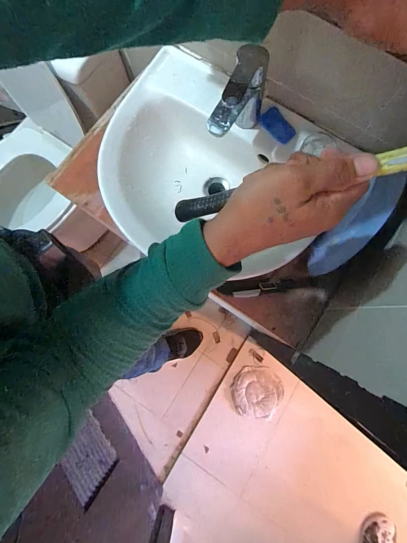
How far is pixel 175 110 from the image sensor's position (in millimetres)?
552

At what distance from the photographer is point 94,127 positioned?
630mm

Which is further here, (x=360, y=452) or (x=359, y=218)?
(x=360, y=452)

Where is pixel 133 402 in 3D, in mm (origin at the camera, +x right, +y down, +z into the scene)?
(-255, 479, 1163)

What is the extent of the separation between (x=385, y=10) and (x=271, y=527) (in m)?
1.49

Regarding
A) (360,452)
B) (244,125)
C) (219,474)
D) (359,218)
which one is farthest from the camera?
(360,452)

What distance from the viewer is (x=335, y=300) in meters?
0.51

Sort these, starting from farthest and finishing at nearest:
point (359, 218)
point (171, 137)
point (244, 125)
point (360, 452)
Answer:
point (360, 452) > point (171, 137) > point (244, 125) > point (359, 218)

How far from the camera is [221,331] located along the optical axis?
1255mm

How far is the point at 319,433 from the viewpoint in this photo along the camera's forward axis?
1.71m

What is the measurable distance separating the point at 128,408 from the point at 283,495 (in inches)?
30.23

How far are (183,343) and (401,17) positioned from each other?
1151 millimetres

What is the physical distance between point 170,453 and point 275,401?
419mm

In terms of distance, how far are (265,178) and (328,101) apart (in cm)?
39.2

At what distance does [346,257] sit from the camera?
16.89 inches

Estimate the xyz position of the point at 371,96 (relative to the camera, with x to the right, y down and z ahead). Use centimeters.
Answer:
(28.8, -29.9, 42.5)

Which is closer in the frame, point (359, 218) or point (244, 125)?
point (359, 218)

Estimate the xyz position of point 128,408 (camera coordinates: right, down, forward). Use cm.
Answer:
(-27.1, 49.7, 115.6)

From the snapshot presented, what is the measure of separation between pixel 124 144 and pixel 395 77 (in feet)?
1.65

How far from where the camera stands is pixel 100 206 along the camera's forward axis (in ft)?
1.99

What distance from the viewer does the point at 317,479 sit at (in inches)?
54.69

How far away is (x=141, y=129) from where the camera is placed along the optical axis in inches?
22.21

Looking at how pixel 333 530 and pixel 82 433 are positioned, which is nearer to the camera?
pixel 82 433
